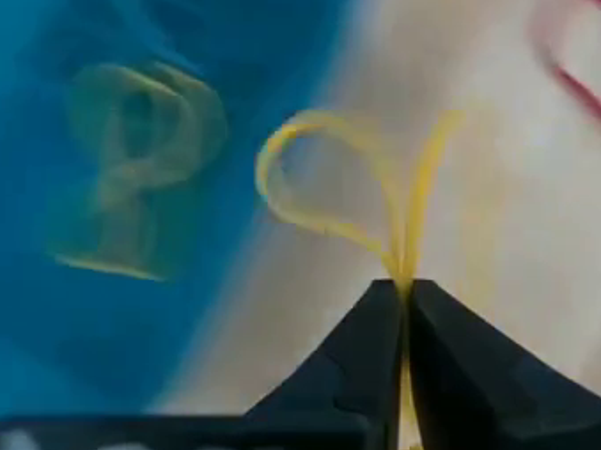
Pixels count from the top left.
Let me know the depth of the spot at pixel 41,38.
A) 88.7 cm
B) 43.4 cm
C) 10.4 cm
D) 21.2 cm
D)
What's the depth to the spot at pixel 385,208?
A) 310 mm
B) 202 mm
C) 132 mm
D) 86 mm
B)
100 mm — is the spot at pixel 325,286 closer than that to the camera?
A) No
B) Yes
A)
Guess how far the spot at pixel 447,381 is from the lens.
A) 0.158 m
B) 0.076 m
B)
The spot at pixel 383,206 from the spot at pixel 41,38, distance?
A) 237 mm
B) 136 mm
B)
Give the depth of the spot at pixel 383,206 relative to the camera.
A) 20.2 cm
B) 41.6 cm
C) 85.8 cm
A)
